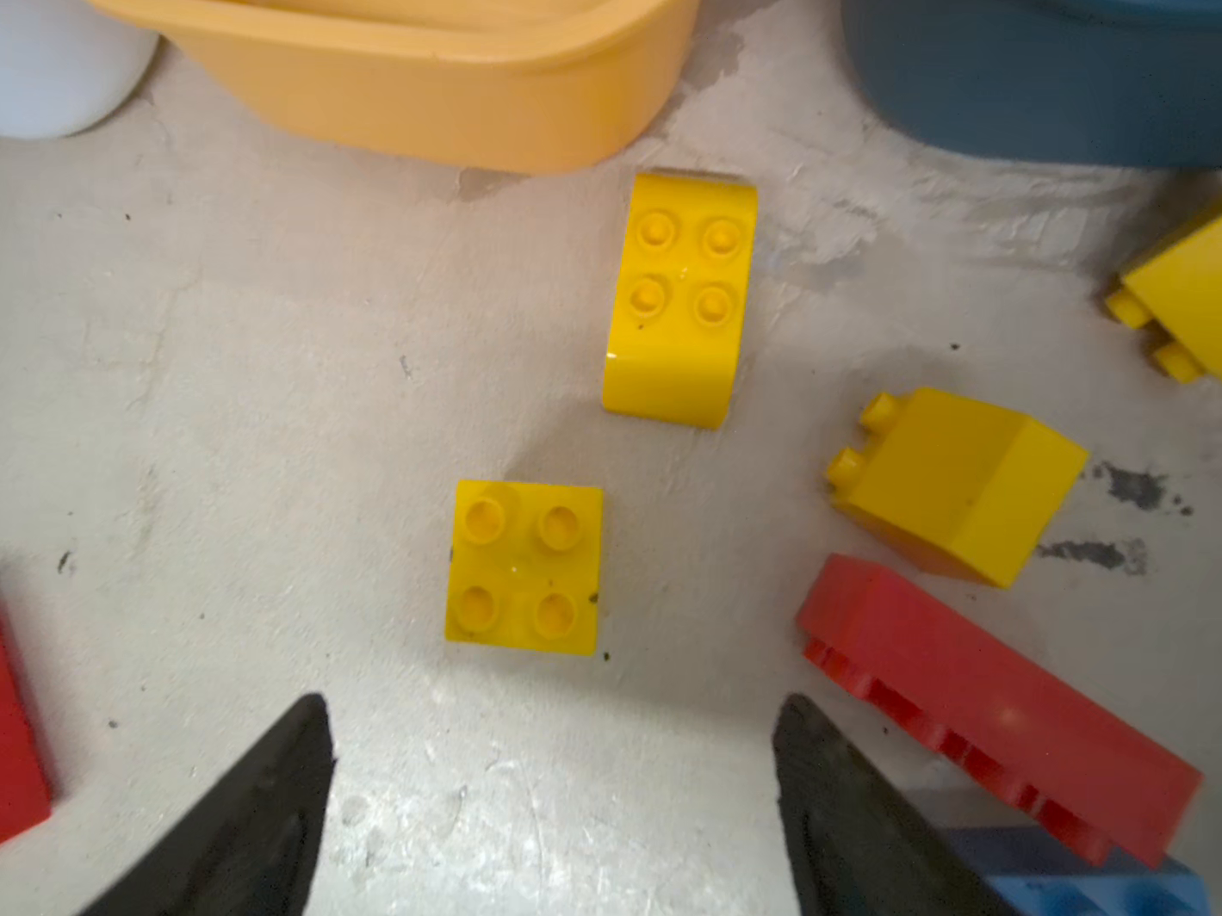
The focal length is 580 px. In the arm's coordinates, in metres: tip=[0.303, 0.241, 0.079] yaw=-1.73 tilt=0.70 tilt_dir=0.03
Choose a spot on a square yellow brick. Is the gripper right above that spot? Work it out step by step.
Square yellow brick: at (524, 564)
Going straight down, the gripper lands at: (582, 670)
Error right in the image ~ -0.008 m
Error up in the image ~ 0.027 m
Image right, in the arm's axes = (cos(yaw), sin(yaw)) = (cos(-1.73), sin(-1.73)) = (-0.159, -0.987)
Image up, in the arm's axes = (-sin(yaw), cos(yaw)) = (0.987, -0.159)
Move = error right * image right + error up * image up = -0.008 * (-0.159, -0.987) + 0.027 * (0.987, -0.159) = (0.028, 0.004) m
New position = tip + move = (0.303, 0.241) + (0.028, 0.004) = (0.331, 0.245) m
Distance to move = sqrt(0.028**2 + 0.004**2) = 0.028 m
Lined up (within 0.02 m)? 0.028 >= 0.02, so no
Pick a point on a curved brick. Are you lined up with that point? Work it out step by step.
Curved brick: at (680, 298)
Going straight down, the gripper lands at: (582, 670)
Error right in the image ~ 0.028 m
Error up in the image ~ 0.085 m
Image right, in the arm's axes = (cos(yaw), sin(yaw)) = (cos(-1.73), sin(-1.73)) = (-0.159, -0.987)
Image up, in the arm's axes = (-sin(yaw), cos(yaw)) = (0.987, -0.159)
Move = error right * image right + error up * image up = 0.028 * (-0.159, -0.987) + 0.085 * (0.987, -0.159) = (0.079, -0.041) m
New position = tip + move = (0.303, 0.241) + (0.079, -0.041) = (0.382, 0.200) m
Distance to move = sqrt(0.079**2 + (-0.041)**2) = 0.089 m
Lined up (within 0.02 m)? 0.089 >= 0.02, so no
